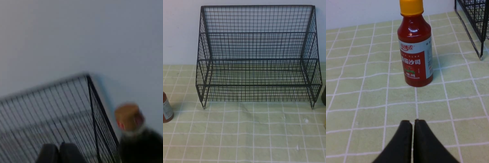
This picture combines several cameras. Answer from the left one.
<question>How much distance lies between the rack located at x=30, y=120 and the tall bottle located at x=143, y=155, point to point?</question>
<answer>32.1 centimeters</answer>
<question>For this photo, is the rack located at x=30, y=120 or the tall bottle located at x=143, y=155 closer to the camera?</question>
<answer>the tall bottle</answer>
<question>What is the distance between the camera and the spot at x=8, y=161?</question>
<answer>71.3 centimeters</answer>
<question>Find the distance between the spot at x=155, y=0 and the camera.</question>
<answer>51.9 centimeters</answer>
